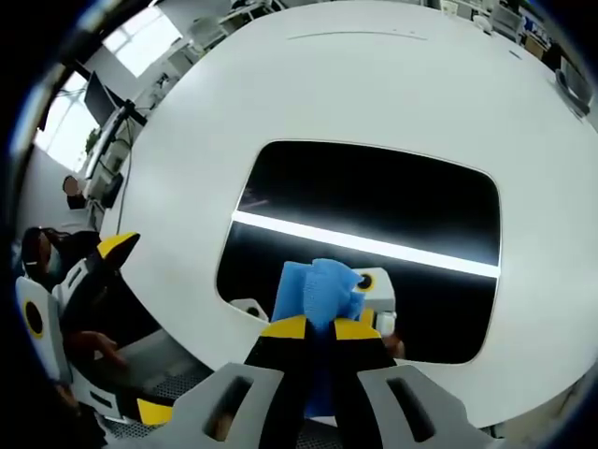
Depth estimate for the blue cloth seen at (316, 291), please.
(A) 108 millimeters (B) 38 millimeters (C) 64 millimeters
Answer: A
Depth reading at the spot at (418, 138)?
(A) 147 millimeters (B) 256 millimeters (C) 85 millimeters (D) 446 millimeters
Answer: A
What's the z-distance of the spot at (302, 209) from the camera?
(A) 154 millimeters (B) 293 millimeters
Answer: A
